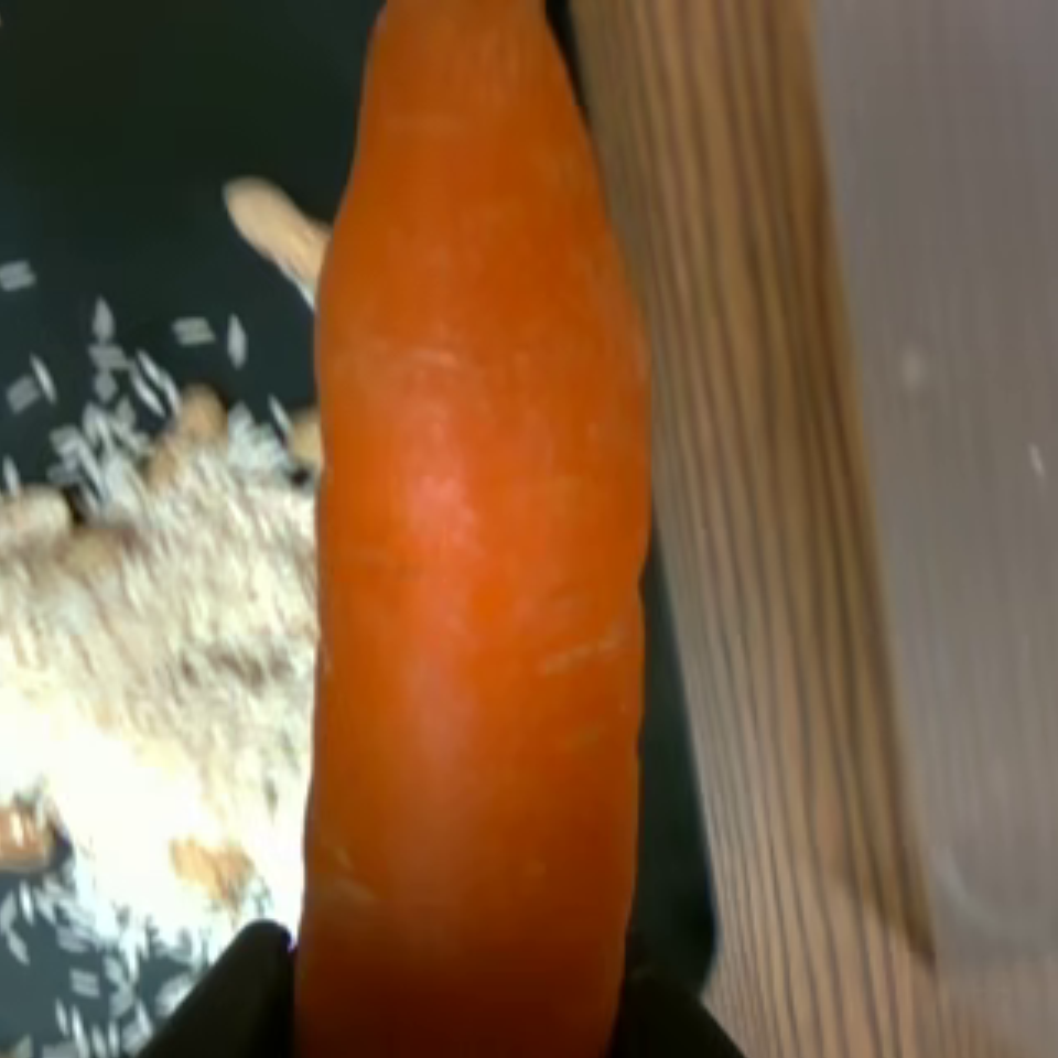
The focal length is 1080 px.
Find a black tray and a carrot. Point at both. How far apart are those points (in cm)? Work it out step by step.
Black tray: pixel (90, 110), depth ≈ 21.2 cm
Carrot: pixel (481, 345), depth ≈ 7.2 cm
Gap in the image plane ≈ 10.8 cm
Depth gap = 21.2 − 7.2 = 14.0 cm
Straight-line distance = √(gap in the image plane² + depth gap²) = √(10.8² + 14.0²) = 17.7 cm
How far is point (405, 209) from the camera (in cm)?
7.4
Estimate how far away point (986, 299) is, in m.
0.23
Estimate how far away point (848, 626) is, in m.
0.26
